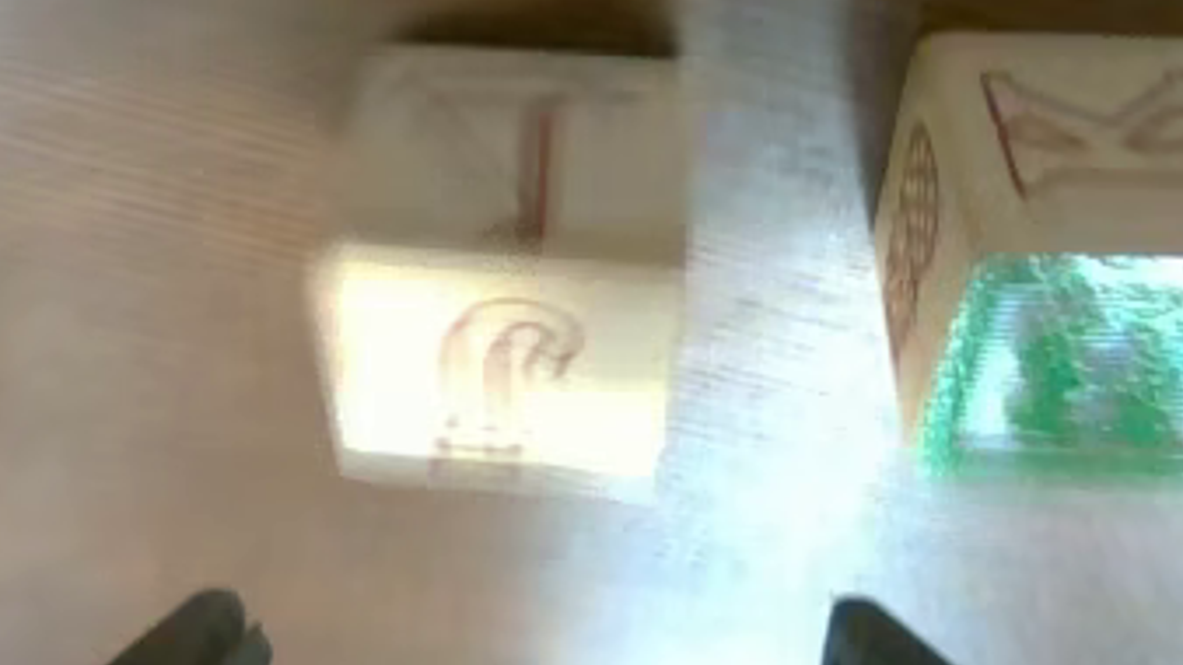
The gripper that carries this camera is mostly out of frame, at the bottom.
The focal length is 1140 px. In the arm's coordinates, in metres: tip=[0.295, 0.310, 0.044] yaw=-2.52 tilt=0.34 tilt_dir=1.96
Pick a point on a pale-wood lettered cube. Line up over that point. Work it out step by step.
Pale-wood lettered cube: pixel (509, 313)
Spot straight below the gripper: (543, 470)
Gap right in the image: about -0.003 m
Gap up in the image: about 0.020 m
Image right, in the arm's axes = (cos(yaw), sin(yaw)) = (cos(-2.52), sin(-2.52)) = (-0.813, -0.582)
Image up, in the arm's axes = (-sin(yaw), cos(yaw)) = (0.582, -0.813)
Move = gap right * image right + gap up * image up = -0.003 * (-0.813, -0.582) + 0.020 * (0.582, -0.813) = (0.014, -0.015) m
Target = tip + move = (0.295, 0.310) + (0.014, -0.015) = (0.309, 0.295) m
Length of the move = sqrt(0.014^2 + (-0.015)^2) = 0.021 m
Lined up already (within 0.02 m)? 0.021 >= 0.02, so no
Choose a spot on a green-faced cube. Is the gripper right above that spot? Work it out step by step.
Green-faced cube: pixel (1118, 292)
Spot straight below the gripper: (543, 470)
Gap right in the image: about 0.043 m
Gap up in the image: about 0.029 m
Image right, in the arm's axes = (cos(yaw), sin(yaw)) = (cos(-2.52), sin(-2.52)) = (-0.813, -0.582)
Image up, in the arm's axes = (-sin(yaw), cos(yaw)) = (0.582, -0.813)
Move = gap right * image right + gap up * image up = 0.043 * (-0.813, -0.582) + 0.029 * (0.582, -0.813) = (-0.018, -0.049) m
Target = tip + move = (0.295, 0.310) + (-0.018, -0.049) = (0.277, 0.261) m
Length of the move = sqrt((-0.018)^2 + (-0.049)^2) = 0.052 m
Lined up (within 0.02 m)? 0.052 >= 0.02, so no
